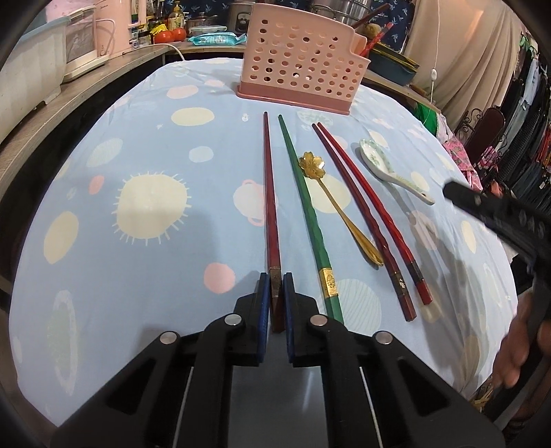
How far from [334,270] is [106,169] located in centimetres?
22.0

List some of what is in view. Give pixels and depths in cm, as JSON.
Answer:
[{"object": "dark red chopstick", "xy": [268, 193], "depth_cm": 16.6}, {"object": "white ceramic soup spoon", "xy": [388, 169], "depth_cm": 22.5}, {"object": "pink perforated utensil holder", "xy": [296, 65], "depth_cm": 23.1}, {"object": "green chopstick", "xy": [305, 202], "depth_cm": 16.7}, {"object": "gold flower-headed spoon", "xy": [312, 165], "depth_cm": 18.3}]

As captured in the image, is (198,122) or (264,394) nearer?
(264,394)

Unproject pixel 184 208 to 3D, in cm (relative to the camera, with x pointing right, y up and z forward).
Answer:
(-6.7, 1.1, 14.4)

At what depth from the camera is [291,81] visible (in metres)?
0.249

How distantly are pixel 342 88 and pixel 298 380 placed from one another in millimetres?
352

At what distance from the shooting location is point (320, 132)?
0.778 ft

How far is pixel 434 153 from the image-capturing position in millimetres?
315

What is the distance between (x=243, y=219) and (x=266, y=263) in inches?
1.42

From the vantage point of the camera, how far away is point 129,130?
0.613ft

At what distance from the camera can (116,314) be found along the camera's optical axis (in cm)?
9.2

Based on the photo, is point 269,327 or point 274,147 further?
point 274,147

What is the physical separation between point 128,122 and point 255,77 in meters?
0.180

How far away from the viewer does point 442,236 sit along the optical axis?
183mm

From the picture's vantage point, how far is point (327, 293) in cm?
12.5

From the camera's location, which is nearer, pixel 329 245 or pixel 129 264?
pixel 129 264

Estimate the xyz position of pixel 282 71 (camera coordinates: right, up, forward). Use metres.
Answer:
(0.009, 0.209, 0.238)

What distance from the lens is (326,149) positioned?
221 millimetres
